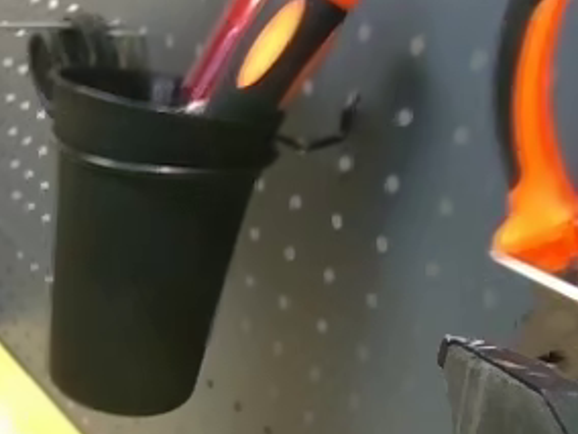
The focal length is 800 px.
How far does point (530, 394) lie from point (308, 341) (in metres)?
0.259

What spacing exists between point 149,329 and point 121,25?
20.1 cm

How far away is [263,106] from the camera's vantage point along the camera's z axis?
272mm

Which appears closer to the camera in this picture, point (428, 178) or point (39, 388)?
point (428, 178)

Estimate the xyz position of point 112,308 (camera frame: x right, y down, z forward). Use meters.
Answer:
(-0.062, 0.032, 0.281)

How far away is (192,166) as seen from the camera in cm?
26.2

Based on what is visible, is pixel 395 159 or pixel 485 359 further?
pixel 395 159

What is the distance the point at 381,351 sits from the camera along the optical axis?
0.327m

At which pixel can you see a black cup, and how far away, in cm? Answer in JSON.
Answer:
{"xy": [149, 263], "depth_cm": 27.4}

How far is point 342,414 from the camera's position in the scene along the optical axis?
350mm

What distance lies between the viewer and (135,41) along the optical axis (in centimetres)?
41.1

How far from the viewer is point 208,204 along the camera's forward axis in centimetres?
27.2

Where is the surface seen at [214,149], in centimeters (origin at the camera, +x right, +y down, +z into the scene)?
(-2.4, -2.1, 26.3)

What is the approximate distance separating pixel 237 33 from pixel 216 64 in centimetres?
1.4

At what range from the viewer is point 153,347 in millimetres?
289

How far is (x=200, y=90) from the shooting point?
28.8cm

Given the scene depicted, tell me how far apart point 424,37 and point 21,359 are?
0.468 meters
